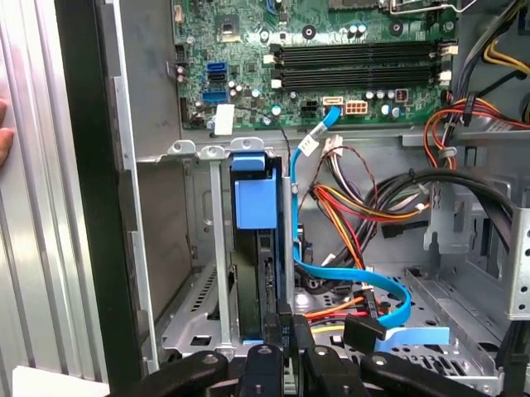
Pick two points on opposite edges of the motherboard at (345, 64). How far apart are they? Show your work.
True size ≈ 23.4 cm
Endpoints: (175, 64), (451, 64)
Apparent size = 451 − 175 = 276 px
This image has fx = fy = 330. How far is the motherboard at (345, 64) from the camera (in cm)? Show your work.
Distance from the camera = focal length × true size / apparent size = 330 × 23.4 / 276 = 28.0 cm
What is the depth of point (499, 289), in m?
0.23
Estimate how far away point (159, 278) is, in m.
0.24
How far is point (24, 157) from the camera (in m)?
0.34
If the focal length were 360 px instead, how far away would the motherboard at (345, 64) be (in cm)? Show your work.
Distance from the camera = focal length × true size / apparent size = 360 × 23.4 / 276 = 30.5 cm
